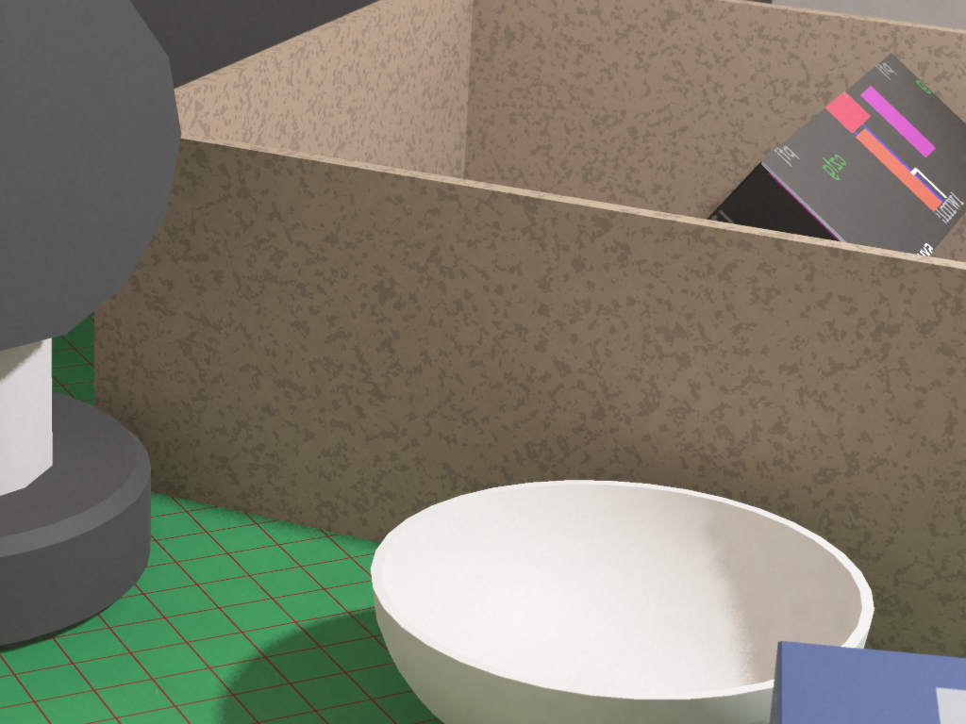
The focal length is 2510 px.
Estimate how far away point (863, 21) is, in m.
0.976
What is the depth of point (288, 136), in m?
0.895
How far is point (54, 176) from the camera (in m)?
0.677
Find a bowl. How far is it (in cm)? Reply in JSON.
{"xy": [606, 604], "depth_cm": 71.7}
